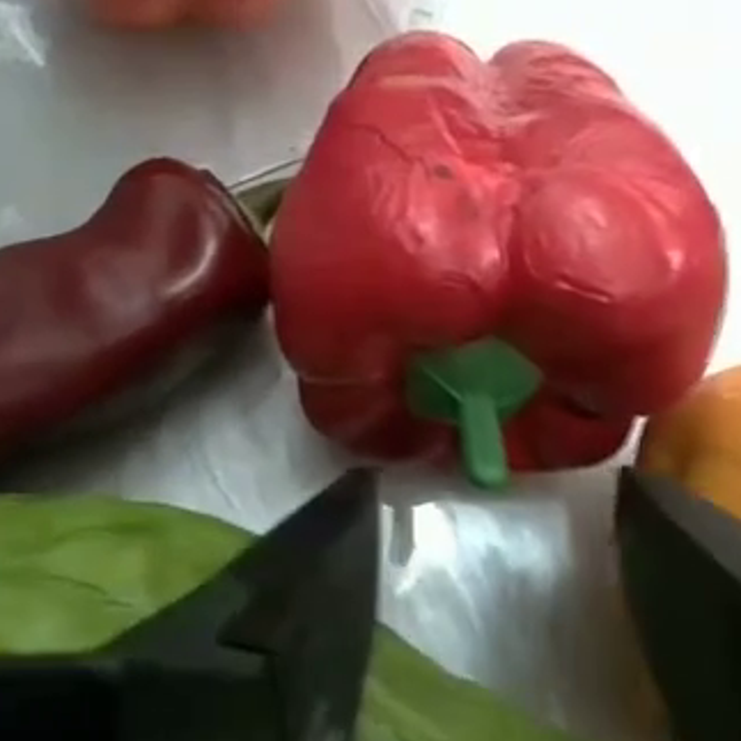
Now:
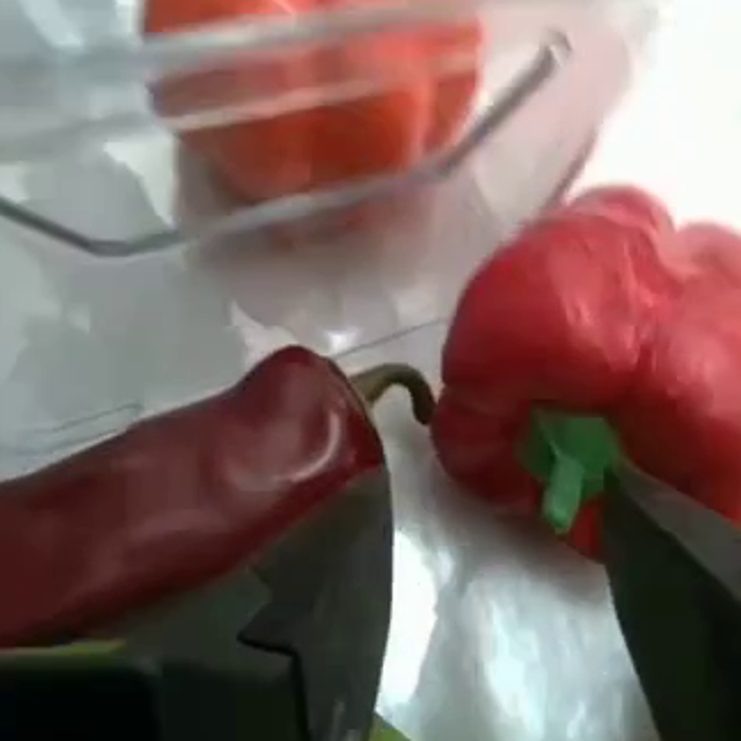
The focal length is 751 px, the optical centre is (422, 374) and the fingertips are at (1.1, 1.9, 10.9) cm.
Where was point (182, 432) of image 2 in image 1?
[36, 256]
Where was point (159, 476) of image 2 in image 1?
[13, 303]
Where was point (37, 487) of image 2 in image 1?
out of view
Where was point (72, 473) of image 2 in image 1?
out of view
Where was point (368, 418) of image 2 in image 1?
[253, 230]
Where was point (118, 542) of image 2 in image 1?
out of view
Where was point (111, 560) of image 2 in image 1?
out of view
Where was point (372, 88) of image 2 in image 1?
out of view
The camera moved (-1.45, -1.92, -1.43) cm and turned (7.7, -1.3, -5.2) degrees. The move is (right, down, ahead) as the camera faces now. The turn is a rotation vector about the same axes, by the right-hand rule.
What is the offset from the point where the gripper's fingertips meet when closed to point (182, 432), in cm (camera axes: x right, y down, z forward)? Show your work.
Same point in image 1: (36, 256)
Lens distortion: small
Corrected for the turn = (36, 256) rotated by (-7.7, 1.3, 5.2) degrees = (70, 326)
Parallax in x = 70 - 182 = -112 px
Pixels from centre = 70 - 422 = -352 px
Depth = (focal length * move right - pixels from centre * move ahead) / parallax = (751 * (-1.45) - (-352) * (-1.43)) / (-112) = (-1088.95 - 503.36) / (-112) = -1592.31 / (-112) = 14.2 cm
Right of the camera = (x - centre x) * depth / focal length = (182 - 422) * 14.2 / 751 = -4.5 cm
Down from the camera = (y - centre y) * depth / focal length = (432 - 374) * 14.2 / 751 = 1.1 cm
From the fingertips = (right, down, depth) - fingertips = (-4.5, 1.1, 14.2) - (1.1, 1.9, 10.9) = (-5.6, -0.8, 3.3) cm
If I closed now, would that point be between the fingertips? no
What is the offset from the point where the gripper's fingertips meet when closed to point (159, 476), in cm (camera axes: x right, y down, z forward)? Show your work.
Same point in image 1: (13, 303)
Lens distortion: small
Corrected for the turn = (13, 303) rotated by (-7.7, 1.3, 5.2) degrees = (41, 369)
Parallax in x = 41 - 159 = -118 px
Pixels from centre = 41 - 422 = -381 px
Depth = (focal length * move right - pixels from centre * move ahead) / parallax = (751 * (-1.45) - (-381) * (-1.43)) / (-118) = (-1088.95 - 544.83) / (-118) = -1633.78 / (-118) = 13.8 cm
Right of the camera = (x - centre x) * depth / focal length = (159 - 422) * 13.8 / 751 = -4.8 cm
Down from the camera = (y - centre y) * depth / focal length = (476 - 374) * 13.8 / 751 = 1.9 cm
From the fingertips = (right, down, depth) - fingertips = (-4.8, 1.9, 13.8) - (1.1, 1.9, 10.9) = (-5.9, 0.0, 2.9) cm
If I closed now, would that point be between the fingertips? no
